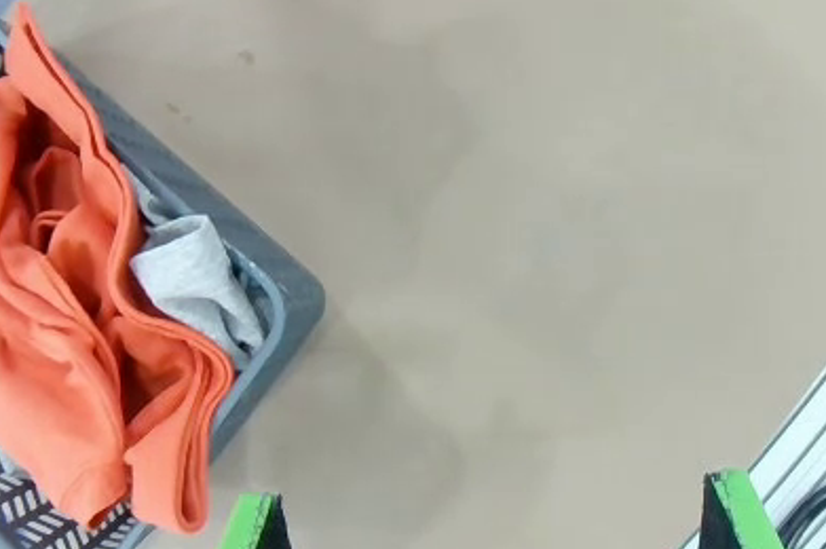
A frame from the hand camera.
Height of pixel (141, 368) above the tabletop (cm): 10.6
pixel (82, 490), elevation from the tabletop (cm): 14.8
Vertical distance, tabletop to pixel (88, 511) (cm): 14.5
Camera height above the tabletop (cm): 45.4
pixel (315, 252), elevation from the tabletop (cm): 0.0
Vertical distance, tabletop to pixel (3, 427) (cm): 14.5
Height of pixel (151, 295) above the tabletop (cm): 13.5
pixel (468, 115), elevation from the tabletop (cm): 0.0
